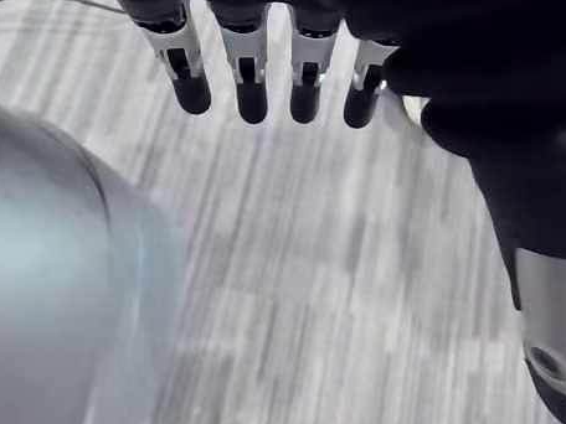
From the viewpoint of this photo, pixel (x=55, y=58) is 52.0 cm away.
Measured from the camera, pixel (x=485, y=346) is 104.8 cm away.
Between pixel (x=247, y=257) and pixel (x=389, y=165), the one more in the foreground is pixel (x=247, y=257).
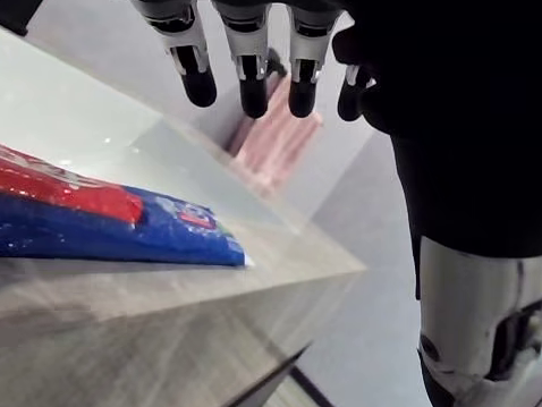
From the viewpoint of this photo, pixel (x=472, y=318) is 7.2 cm away.
Measured from the camera, pixel (x=0, y=404) is 8.3 cm away.
Between pixel (x=181, y=350) and pixel (x=8, y=380), the one more in the foreground is pixel (x=8, y=380).
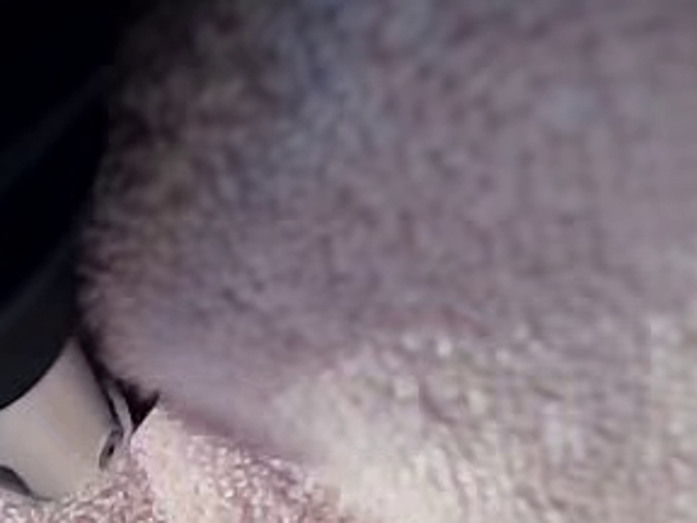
From the viewpoint of this photo, pixel (x=661, y=173) is 10.4 cm away.
Measured from the camera, pixel (x=676, y=248) is 11.3 cm away.
Between pixel (x=238, y=417) and pixel (x=240, y=1), the one more in the foreground is pixel (x=240, y=1).
